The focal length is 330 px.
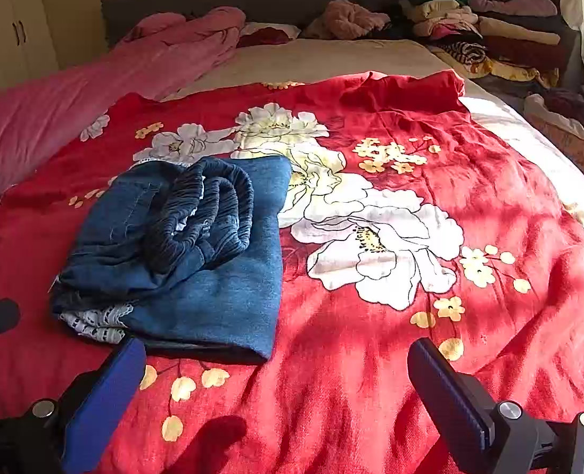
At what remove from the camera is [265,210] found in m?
0.274

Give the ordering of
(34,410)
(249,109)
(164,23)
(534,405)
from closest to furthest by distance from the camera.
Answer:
(34,410), (534,405), (249,109), (164,23)

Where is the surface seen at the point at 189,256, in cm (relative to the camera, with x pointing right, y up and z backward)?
(-7.3, -1.3, -22.7)

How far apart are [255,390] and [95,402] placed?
0.126 m

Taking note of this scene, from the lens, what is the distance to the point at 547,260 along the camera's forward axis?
0.225 meters

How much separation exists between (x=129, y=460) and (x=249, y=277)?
0.502 ft

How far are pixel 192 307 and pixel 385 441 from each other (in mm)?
151

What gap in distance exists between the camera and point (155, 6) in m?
1.691

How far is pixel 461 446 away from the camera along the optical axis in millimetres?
66

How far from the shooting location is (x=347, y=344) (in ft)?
0.643

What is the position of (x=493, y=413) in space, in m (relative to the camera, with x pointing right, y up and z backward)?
(0.053, -0.045, -0.064)

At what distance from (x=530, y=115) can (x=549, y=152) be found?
1092 mm

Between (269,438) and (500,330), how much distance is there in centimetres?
16.6

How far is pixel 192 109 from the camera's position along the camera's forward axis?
56.1cm

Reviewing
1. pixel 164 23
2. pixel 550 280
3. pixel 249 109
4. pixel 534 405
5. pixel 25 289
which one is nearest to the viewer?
pixel 534 405

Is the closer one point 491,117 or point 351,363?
point 351,363

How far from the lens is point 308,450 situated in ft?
0.496

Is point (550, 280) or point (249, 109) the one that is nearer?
point (550, 280)

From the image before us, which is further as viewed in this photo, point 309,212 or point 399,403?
point 309,212

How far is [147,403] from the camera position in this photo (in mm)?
179

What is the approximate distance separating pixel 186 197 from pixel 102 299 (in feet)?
0.334

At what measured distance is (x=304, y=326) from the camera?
8.42 inches

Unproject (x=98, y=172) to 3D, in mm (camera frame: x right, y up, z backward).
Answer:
(-294, 102, -431)
